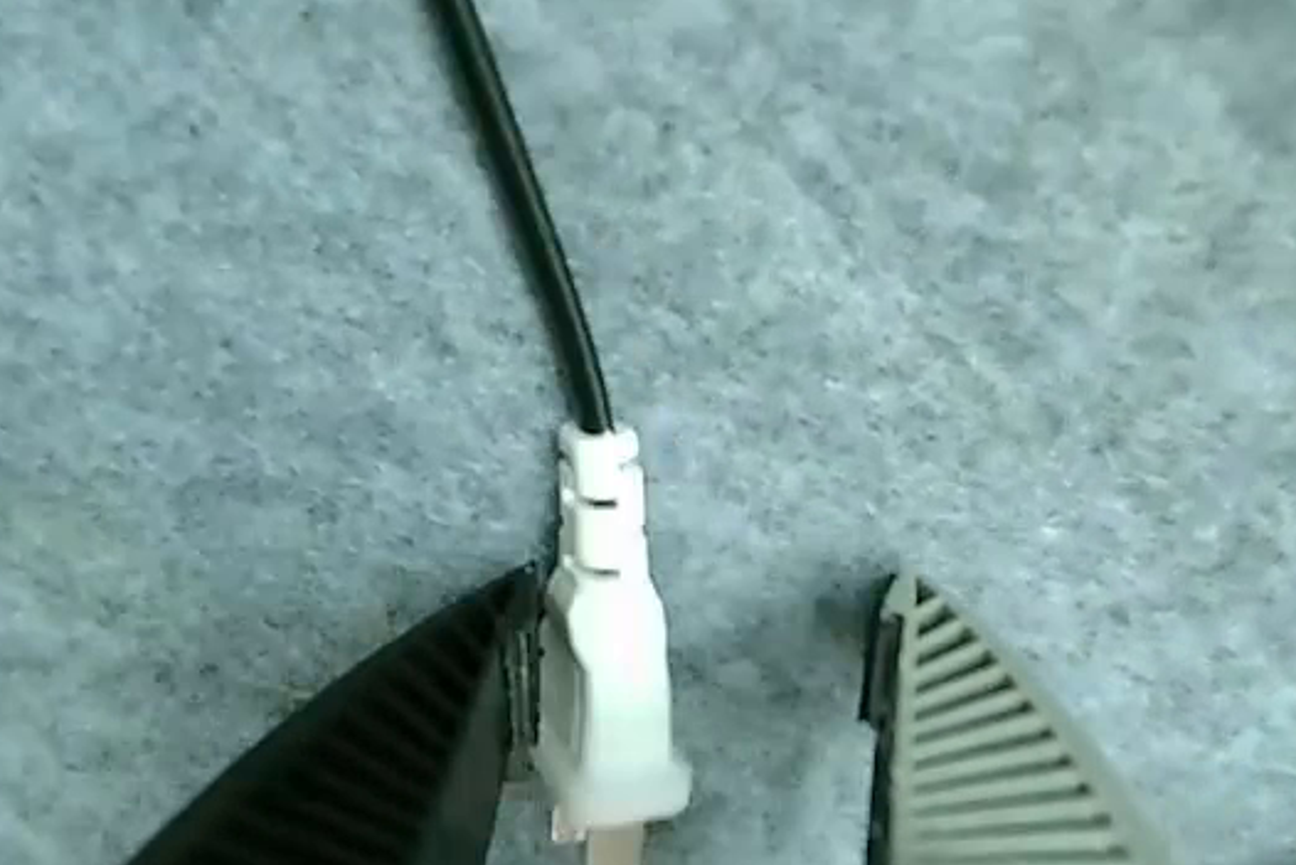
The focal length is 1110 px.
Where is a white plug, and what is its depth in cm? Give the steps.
Position in the image: (607, 760)
Endpoints: (541, 675), (665, 655)
Size in the image = √((665 - 541)² + (675 - 655)²) = 126 px
Real size ≈ 1.5 cm
Distance from the camera = focal length × real size / size in the image = 1110 × 1.5 / 126 = 13.2 cm
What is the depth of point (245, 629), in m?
0.132
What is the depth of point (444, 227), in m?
0.110
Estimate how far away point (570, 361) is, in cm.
11.3
